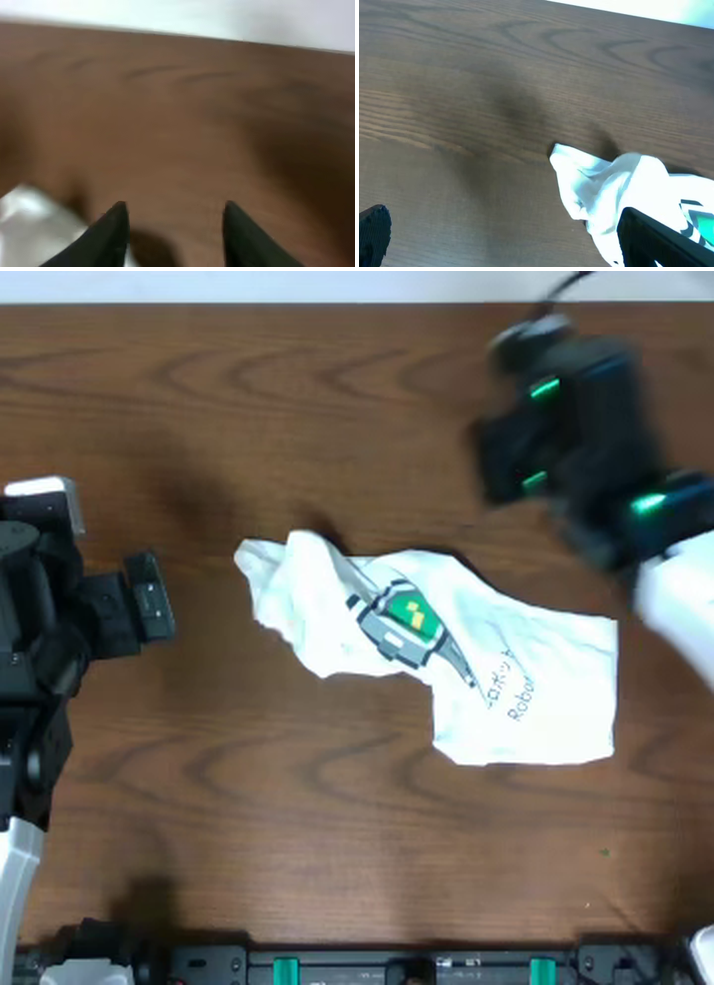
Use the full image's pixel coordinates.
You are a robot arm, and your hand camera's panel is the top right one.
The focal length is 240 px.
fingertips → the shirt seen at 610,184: 8.1 inches
